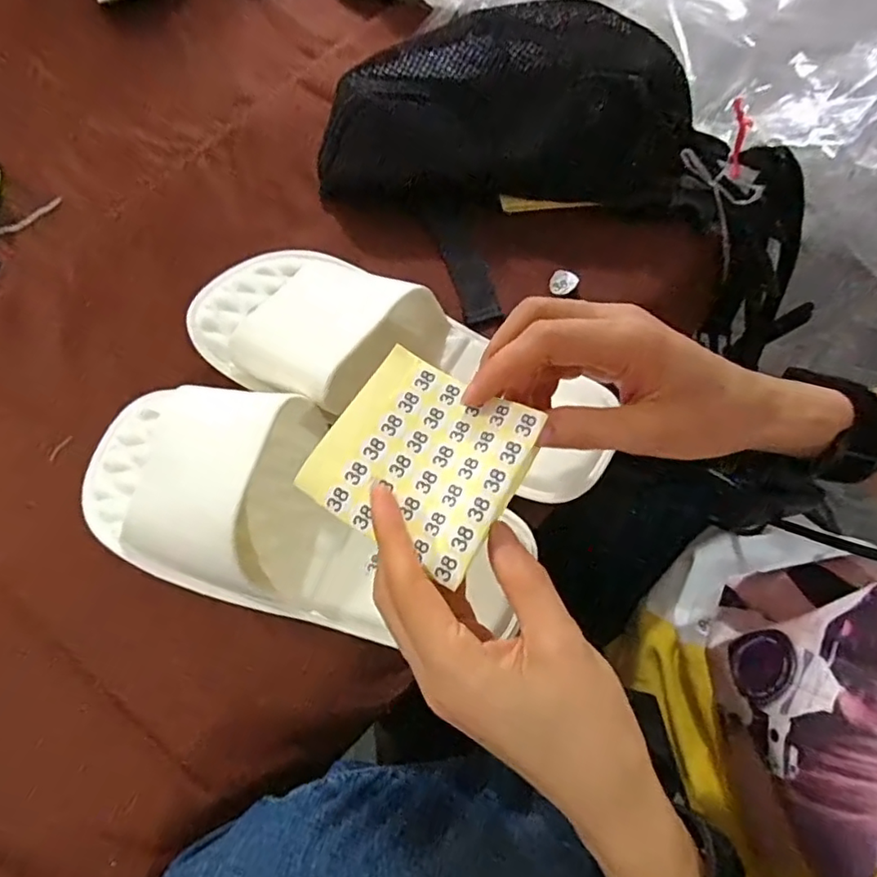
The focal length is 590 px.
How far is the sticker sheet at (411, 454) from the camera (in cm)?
26.3
